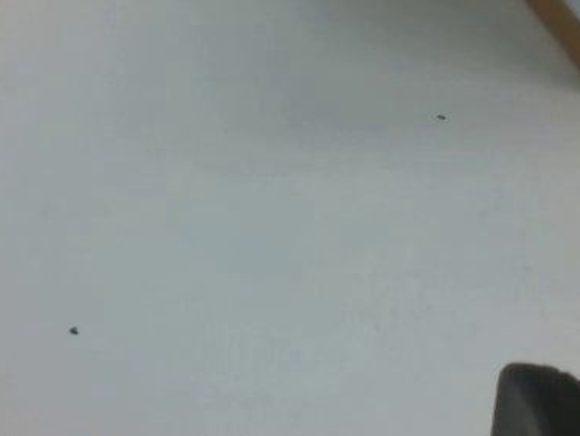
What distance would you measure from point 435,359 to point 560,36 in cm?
19.0

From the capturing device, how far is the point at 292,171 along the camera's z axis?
345mm

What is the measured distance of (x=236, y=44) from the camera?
0.410 meters

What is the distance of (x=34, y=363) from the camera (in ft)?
0.888

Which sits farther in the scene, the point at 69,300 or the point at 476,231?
the point at 476,231

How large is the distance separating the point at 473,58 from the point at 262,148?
4.32 inches

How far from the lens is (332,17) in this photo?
42.9 cm

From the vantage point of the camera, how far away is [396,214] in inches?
12.98

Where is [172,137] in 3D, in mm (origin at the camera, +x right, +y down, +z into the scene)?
(-45, -31, 357)

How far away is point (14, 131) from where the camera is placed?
35.5 cm

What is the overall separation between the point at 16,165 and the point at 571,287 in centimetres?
19.6

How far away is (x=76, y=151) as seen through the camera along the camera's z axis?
1.142 feet

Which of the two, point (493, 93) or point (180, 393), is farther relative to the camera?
point (493, 93)

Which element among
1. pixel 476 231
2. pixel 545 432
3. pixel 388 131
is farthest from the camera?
pixel 388 131

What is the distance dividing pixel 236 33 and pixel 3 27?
0.339 feet

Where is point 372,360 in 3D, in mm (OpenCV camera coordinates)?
(24, 42, 280)

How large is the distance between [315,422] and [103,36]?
221 millimetres

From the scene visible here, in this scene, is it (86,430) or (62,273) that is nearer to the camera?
(86,430)

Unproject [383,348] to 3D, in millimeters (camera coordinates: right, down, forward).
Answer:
(28, 39, 284)

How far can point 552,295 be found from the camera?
305 mm

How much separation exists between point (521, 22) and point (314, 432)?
245 mm

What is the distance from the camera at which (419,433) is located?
10.28 inches

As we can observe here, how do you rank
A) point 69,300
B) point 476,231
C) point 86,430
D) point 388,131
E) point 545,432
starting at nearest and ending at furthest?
point 545,432
point 86,430
point 69,300
point 476,231
point 388,131
